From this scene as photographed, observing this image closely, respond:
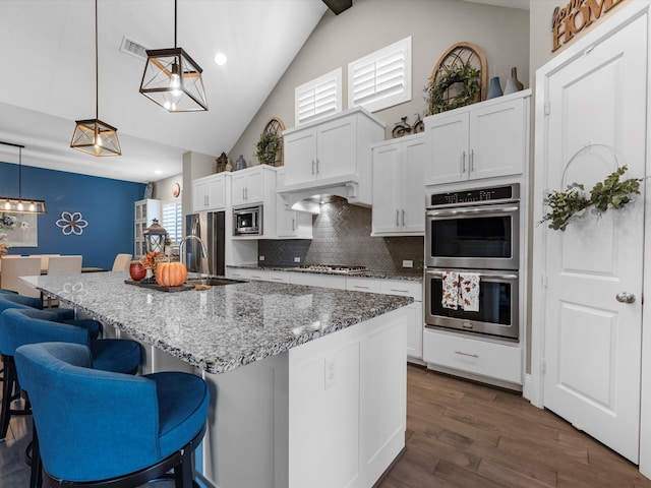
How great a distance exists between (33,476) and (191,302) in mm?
846

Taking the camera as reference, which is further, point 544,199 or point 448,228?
point 448,228

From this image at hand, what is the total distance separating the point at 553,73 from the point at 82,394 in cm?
311

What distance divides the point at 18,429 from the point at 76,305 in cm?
123

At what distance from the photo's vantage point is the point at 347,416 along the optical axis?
1.35 meters

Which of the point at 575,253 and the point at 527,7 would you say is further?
the point at 527,7

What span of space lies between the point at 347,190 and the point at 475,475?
2.72m

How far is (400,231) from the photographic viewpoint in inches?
136

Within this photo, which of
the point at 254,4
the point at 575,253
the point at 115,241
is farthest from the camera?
the point at 115,241

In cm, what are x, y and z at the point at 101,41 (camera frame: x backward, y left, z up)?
(-393, 271, 245)

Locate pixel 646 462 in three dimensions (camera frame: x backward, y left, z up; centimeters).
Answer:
(-168, -166, -113)

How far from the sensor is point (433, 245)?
2986 mm

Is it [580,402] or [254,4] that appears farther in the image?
[254,4]

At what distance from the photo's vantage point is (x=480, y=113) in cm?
275

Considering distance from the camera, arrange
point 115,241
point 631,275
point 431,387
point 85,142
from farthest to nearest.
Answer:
point 115,241
point 85,142
point 431,387
point 631,275

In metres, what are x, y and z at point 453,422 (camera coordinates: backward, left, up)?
(-2.17, -0.85, -1.19)

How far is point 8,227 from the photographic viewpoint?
6.87 metres

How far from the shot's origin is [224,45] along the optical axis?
14.7 feet

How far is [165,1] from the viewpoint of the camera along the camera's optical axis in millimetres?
3805

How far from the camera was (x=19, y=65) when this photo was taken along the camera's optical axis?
3.85 metres

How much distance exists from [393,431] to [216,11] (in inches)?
193

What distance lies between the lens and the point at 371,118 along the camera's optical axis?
3756mm

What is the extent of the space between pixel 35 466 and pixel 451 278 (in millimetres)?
2761
